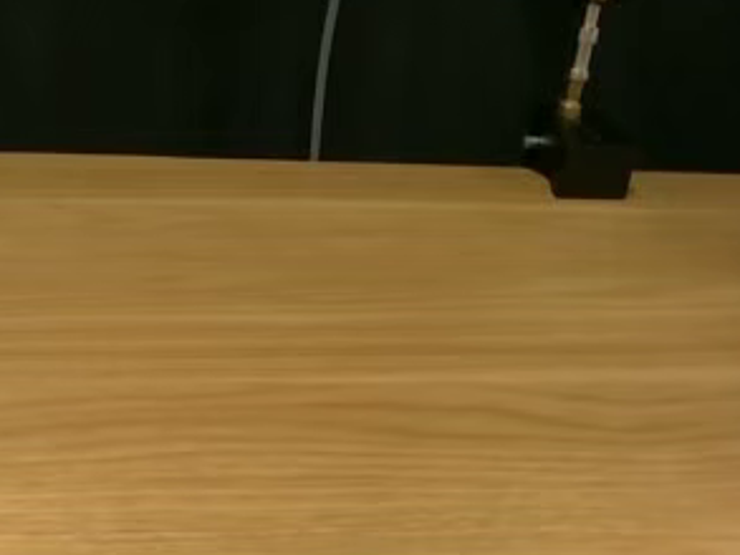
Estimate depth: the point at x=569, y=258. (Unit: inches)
Roughly 21.3 inches.
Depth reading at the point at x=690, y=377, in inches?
Roughly 17.6 inches.
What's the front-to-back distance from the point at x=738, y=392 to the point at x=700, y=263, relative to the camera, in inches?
Roughly 4.5 inches.
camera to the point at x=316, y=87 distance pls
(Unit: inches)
Roughly 26.4 inches.
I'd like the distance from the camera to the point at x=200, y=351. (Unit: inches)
Roughly 16.3 inches.
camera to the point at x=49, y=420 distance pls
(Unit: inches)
Roughly 14.0 inches.
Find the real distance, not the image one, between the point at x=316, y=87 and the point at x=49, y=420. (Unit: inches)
Roughly 14.6 inches.
